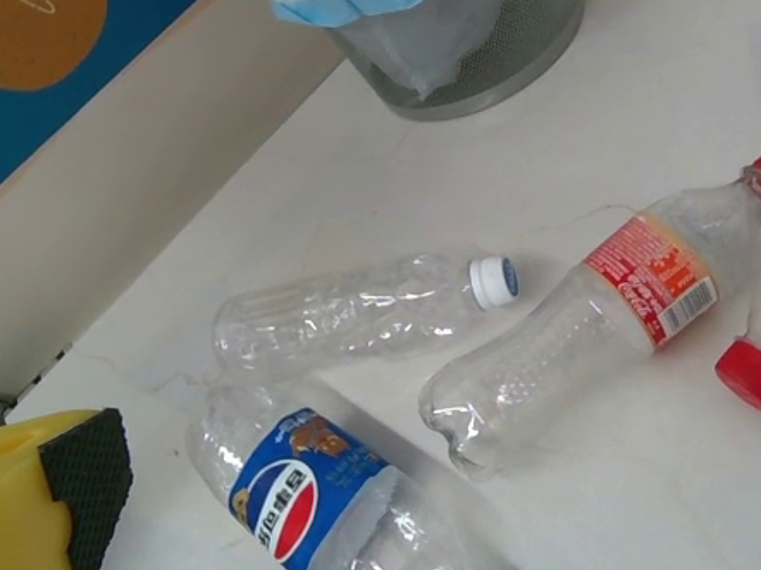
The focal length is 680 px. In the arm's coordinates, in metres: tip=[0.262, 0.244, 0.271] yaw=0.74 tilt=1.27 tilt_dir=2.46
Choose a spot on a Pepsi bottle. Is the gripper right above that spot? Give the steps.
Pepsi bottle: at (324, 517)
Where the gripper would land: below the picture
Offset right in the picture ~ -0.175 m
Offset up in the picture ~ 0.083 m
Picture right, in the arm's axes = (cos(yaw), sin(yaw)) = (cos(0.74), sin(0.74)) = (0.738, 0.674)
Picture up, in the arm's axes = (-sin(yaw), cos(yaw)) = (-0.674, 0.738)
Move = offset right * picture right + offset up * picture up = -0.175 * (0.738, 0.674) + 0.083 * (-0.674, 0.738) = (-0.185, -0.057) m
New position = tip + move = (0.262, 0.244) + (-0.185, -0.057) = (0.077, 0.187) m
Distance to move = sqrt((-0.185)**2 + (-0.057)**2) = 0.194 m
Lined up (within 0.02 m)? 0.194 >= 0.02, so no
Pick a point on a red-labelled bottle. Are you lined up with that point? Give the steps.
Red-labelled bottle: at (606, 317)
Where the gripper would land: below the picture
Offset right in the picture ~ -0.013 m
Offset up in the picture ~ 0.154 m
Picture right, in the arm's axes = (cos(yaw), sin(yaw)) = (cos(0.74), sin(0.74)) = (0.738, 0.674)
Picture up, in the arm's axes = (-sin(yaw), cos(yaw)) = (-0.674, 0.738)
Move = offset right * picture right + offset up * picture up = -0.013 * (0.738, 0.674) + 0.154 * (-0.674, 0.738) = (-0.113, 0.105) m
New position = tip + move = (0.262, 0.244) + (-0.113, 0.105) = (0.149, 0.349) m
Distance to move = sqrt((-0.113)**2 + 0.105**2) = 0.154 m
Lined up (within 0.02 m)? 0.154 >= 0.02, so no
